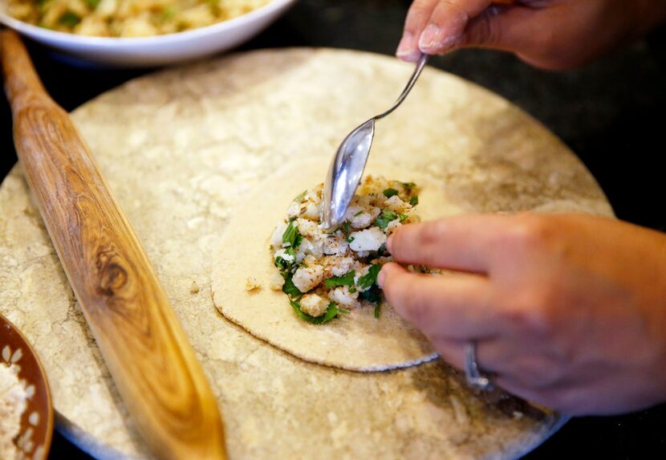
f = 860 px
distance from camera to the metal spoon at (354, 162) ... 440 millimetres.
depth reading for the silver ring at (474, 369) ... 361 millimetres.
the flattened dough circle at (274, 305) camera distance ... 419 millimetres.
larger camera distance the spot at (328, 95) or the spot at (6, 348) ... The spot at (328, 95).
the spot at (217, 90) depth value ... 536 millimetres.
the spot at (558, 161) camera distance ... 501 millimetres.
